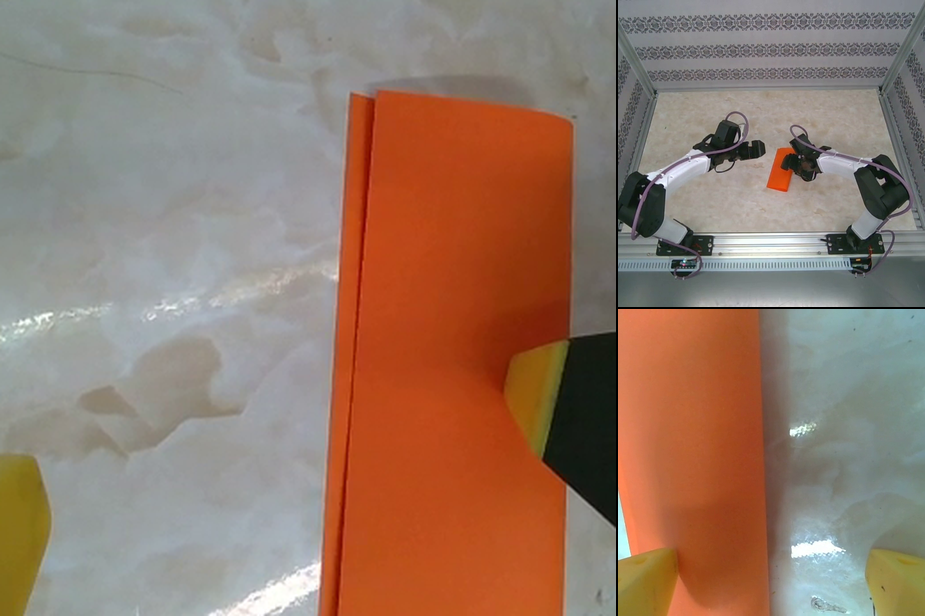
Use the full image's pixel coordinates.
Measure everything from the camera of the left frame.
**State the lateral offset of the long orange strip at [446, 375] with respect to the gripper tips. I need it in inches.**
right 1.2 inches

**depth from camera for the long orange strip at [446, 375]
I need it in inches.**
9.8 inches

